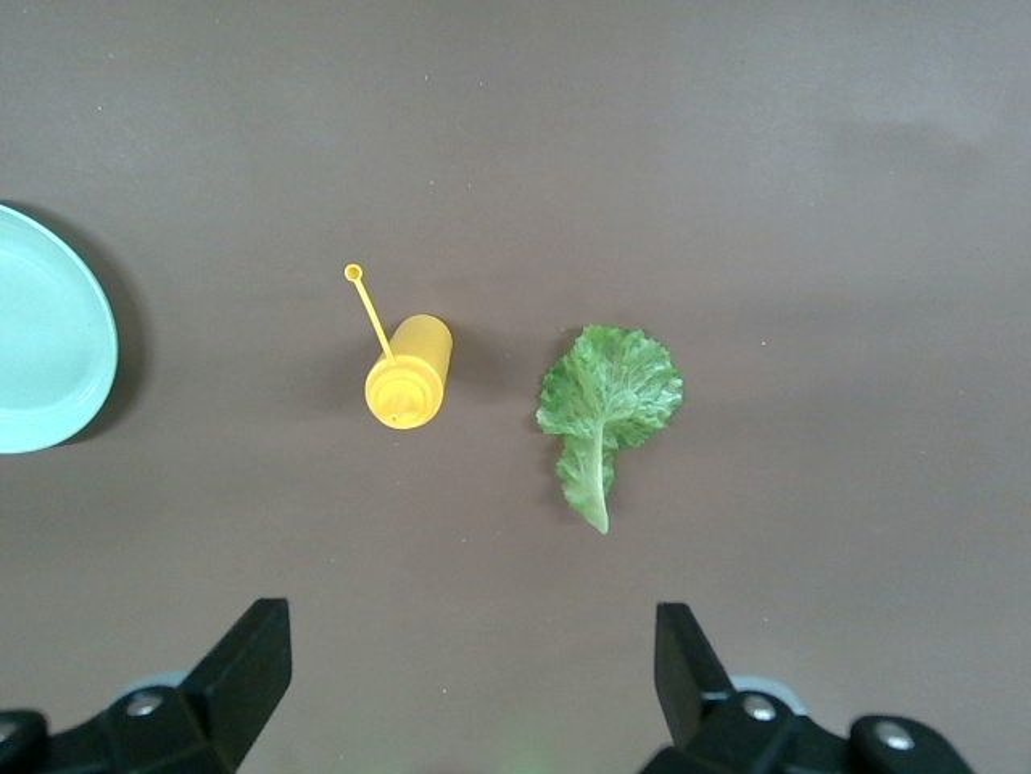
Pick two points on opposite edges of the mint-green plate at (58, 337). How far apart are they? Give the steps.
Physical size: about 16.0 cm
Edges: (58, 239), (58, 442)
Size in pixels = 442 - 239 = 203 px
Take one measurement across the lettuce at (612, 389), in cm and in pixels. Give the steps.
Physical size: about 14.1 cm
Edges: (561, 479), (644, 334)
Size in pixels = sqrt((644 - 561)^2 + (479 - 334)^2) = 167 px
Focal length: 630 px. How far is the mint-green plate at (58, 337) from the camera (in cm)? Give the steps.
Distance = focal length * physical size / size in pixels = 630 * 16.0 / 203 = 49.7 cm
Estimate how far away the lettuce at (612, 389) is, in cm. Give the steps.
Distance = focal length * physical size / size in pixels = 630 * 14.1 / 167 = 53.2 cm
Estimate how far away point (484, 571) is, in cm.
57.9
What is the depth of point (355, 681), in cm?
60.7
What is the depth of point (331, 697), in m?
0.611
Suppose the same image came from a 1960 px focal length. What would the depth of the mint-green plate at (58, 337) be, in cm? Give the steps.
Distance = focal length * physical size / size in pixels = 1960 * 16.0 / 203 = 154.5 cm
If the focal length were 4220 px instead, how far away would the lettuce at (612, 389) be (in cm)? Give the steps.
Distance = focal length * physical size / size in pixels = 4220 * 14.1 / 167 = 356.3 cm
